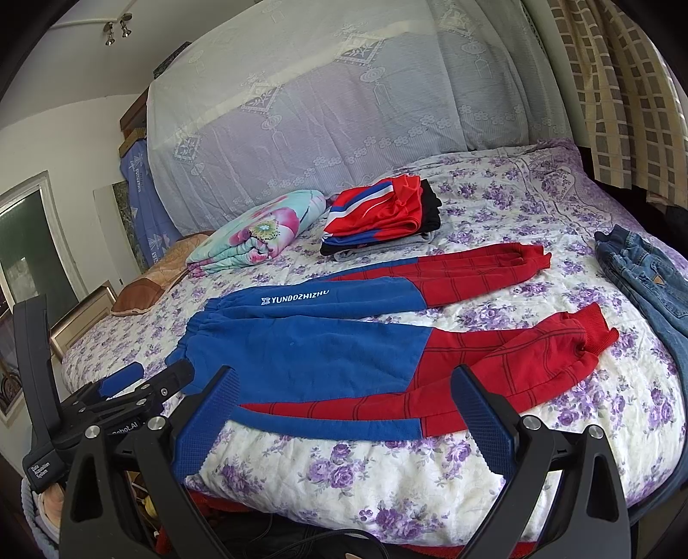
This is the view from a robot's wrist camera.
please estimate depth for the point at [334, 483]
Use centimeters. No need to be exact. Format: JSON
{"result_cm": 18}
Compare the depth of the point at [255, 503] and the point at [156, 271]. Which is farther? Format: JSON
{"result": "point at [156, 271]"}
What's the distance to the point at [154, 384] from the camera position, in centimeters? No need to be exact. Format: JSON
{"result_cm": 13}
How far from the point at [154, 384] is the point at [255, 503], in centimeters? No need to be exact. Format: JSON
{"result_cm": 16}
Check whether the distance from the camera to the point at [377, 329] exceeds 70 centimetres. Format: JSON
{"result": false}
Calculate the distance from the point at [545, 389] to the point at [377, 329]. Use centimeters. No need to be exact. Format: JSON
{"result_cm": 21}
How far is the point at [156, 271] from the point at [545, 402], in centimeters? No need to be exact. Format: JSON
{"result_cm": 115}
